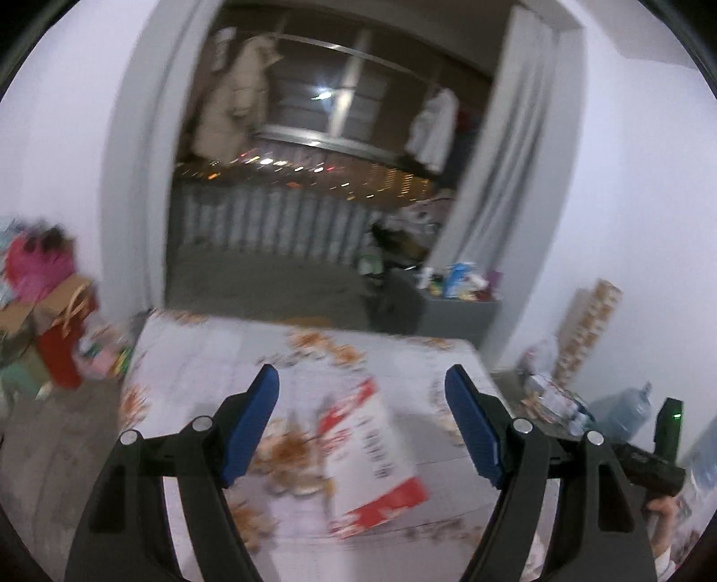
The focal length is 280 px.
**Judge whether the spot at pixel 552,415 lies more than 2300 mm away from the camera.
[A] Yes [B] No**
[B]

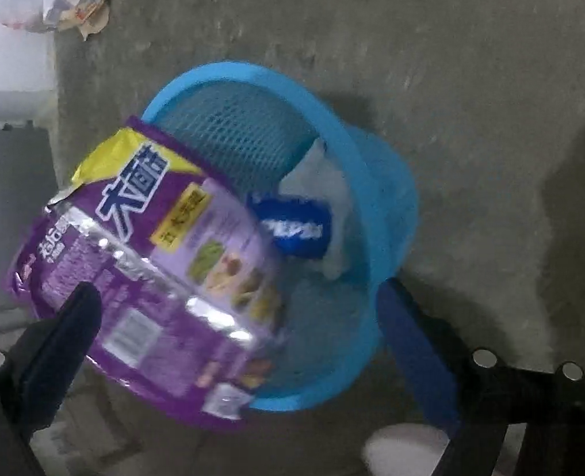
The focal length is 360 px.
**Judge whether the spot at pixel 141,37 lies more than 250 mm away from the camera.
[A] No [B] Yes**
[B]

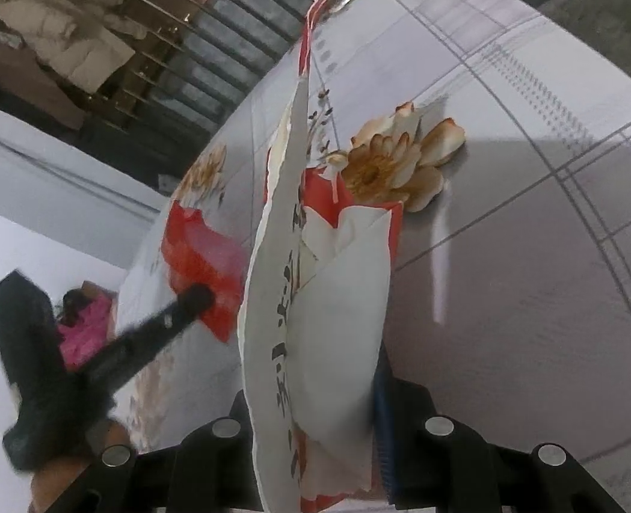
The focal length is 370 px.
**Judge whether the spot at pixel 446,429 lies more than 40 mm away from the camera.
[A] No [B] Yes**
[B]

